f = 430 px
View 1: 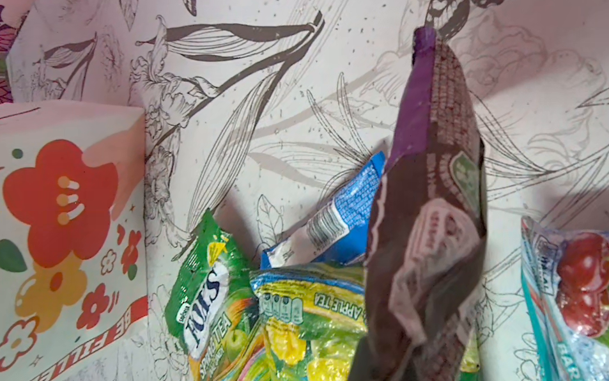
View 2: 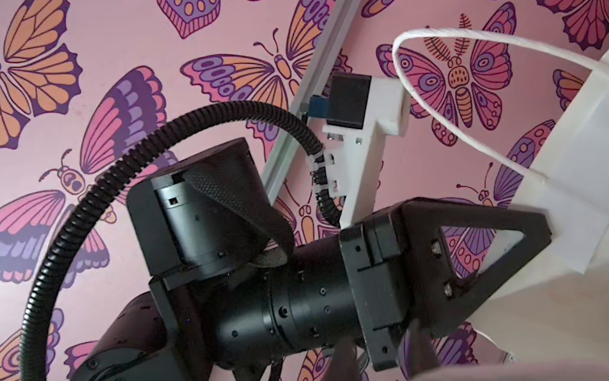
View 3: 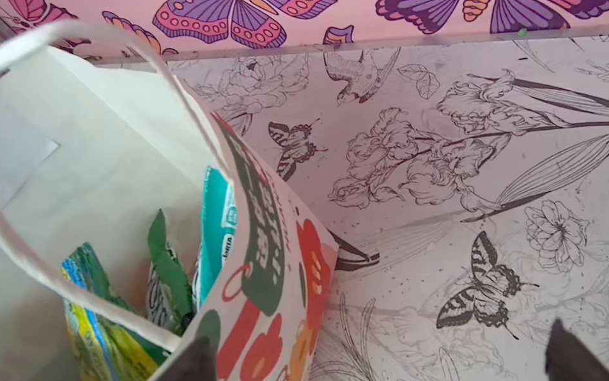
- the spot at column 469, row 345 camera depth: 36 cm
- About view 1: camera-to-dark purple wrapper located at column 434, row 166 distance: 10 cm
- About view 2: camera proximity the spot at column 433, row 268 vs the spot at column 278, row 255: the spot at column 433, row 268
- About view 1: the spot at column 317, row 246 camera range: 27 cm
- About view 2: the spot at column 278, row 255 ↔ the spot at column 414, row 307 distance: 9 cm
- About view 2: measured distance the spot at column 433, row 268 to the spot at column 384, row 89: 10 cm
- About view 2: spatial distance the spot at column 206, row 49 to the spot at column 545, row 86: 48 cm
